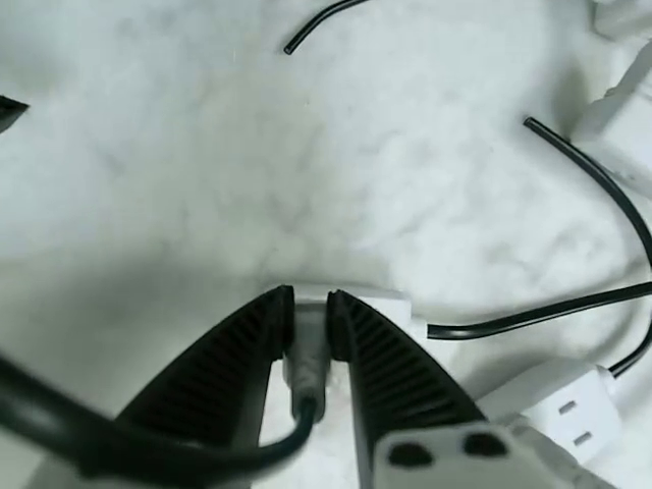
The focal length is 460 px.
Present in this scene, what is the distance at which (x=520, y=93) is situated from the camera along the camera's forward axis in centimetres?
18.6

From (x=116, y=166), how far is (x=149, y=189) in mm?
13

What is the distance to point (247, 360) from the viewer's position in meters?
0.10

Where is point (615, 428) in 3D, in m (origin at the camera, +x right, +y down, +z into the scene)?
(0.099, 0.065, 0.162)

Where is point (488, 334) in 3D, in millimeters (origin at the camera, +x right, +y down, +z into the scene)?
(57, 34, 172)

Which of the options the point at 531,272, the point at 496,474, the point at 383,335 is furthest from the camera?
the point at 531,272

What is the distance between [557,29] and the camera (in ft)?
0.63

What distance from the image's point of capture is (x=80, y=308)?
155mm

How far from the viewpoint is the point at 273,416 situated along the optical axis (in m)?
0.16

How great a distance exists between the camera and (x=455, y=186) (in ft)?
0.59

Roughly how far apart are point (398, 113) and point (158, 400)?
13.4 cm

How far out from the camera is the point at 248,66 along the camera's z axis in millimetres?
170

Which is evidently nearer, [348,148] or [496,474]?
[496,474]

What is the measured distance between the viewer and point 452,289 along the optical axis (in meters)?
0.17

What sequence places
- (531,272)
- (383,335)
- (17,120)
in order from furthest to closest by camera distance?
1. (531,272)
2. (17,120)
3. (383,335)

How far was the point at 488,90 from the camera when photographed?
18.4 centimetres

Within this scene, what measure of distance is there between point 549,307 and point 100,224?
167 millimetres

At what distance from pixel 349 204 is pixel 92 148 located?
0.09 meters

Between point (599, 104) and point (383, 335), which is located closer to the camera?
point (383, 335)

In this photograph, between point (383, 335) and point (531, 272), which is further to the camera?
point (531, 272)

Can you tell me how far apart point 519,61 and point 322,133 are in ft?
0.29

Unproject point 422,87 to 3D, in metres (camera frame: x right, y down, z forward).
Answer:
(0.034, -0.062, 0.180)

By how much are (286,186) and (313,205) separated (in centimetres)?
1.2
